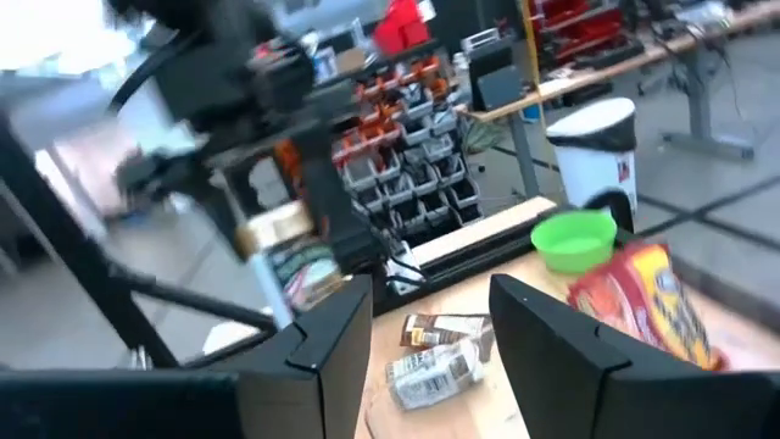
Question: teleop check: sideways distance from claw to the packet @ (629, 294)?
Answer: Should be 206mm to the right.

Question: Give the along-axis distance from the fingertip plane to the packet @ (629, 294).
Answer: Around 215mm forward.

Question: Vertical misalignment, gripper frame, to the packet @ (629, 294): how much and which way?
Answer: Nudge it 131mm down.

